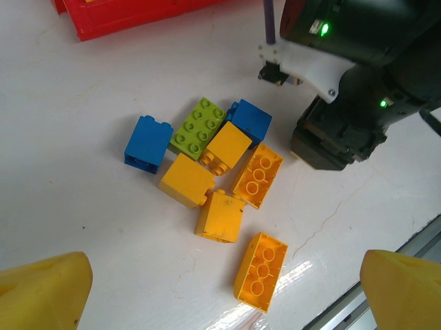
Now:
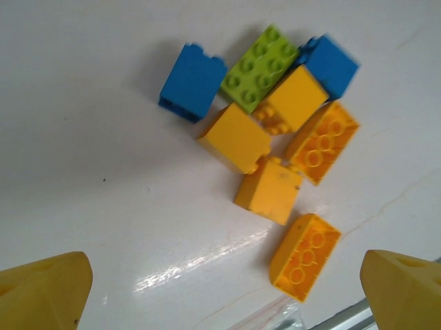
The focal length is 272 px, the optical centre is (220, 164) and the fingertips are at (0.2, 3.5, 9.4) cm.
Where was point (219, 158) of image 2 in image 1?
[176, 198]
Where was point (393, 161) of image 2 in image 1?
[321, 185]
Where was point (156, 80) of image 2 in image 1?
[121, 145]
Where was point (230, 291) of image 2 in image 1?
[203, 316]
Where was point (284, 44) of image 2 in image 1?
[215, 108]
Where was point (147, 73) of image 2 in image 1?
[114, 141]
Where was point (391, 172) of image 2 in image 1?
[322, 193]
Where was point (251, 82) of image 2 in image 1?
[193, 137]
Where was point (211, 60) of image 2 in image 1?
[161, 125]
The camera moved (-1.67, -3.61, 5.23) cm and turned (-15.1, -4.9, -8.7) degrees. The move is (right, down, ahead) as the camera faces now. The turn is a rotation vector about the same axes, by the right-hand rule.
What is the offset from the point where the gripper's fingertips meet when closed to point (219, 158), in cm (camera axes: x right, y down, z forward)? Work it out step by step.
In image 1: (176, 198)
Lens distortion: small
Corrected for the turn = (176, 198) rotated by (15.1, 4.9, 8.7) degrees = (200, 121)
Shift in y = 121 - 158 = -37 px
Pixels from centre = 121 - 164 = -43 px
Depth = (focal length * move down - pixels from centre * move ahead) / shift = (272 * (-3.61) - (-43) * 5.23) / (-37) = (-981.92 - (-224.89)) / (-37) = -757.03 / (-37) = 20.5 cm
Right of the camera = (x - centre x) * depth / focal length = (219 - 220) * 20.5 / 272 = -0.1 cm
Down from the camera = (y - centre y) * depth / focal length = (158 - 164) * 20.5 / 272 = -0.5 cm
Offset = (right, down, depth) - fingertips = (-0.1, -0.5, 20.5) - (0.2, 3.5, 9.4) = (-0.3, -4.0, 11.1) cm
If I closed now, would that point be between the fingertips? no
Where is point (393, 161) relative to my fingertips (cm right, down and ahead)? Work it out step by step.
In image 1: (321, 185)
Lens distortion: small
Corrected for the turn = (321, 185) rotated by (15.1, 4.9, 8.7) degrees = (350, 130)
Shift in x = 350 - 393 = -43 px
Pixels from centre = 350 - 220 = 130 px
Depth = (focal length * move right - pixels from centre * move ahead) / shift = (272 * (-1.67) - 130 * 5.23) / (-43) = (-454.24 - 679.9) / (-43) = -1134.14 / (-43) = 26.4 cm
Right of the camera ≈ 17.0 cm
Down from the camera ≈ -0.3 cm
Offset = (right, down, depth) - fingertips = (17.0, -0.3, 26.4) - (0.2, 3.5, 9.4) = (16.8, -3.8, 17.0) cm
If I closed now, would that point be between the fingertips? no
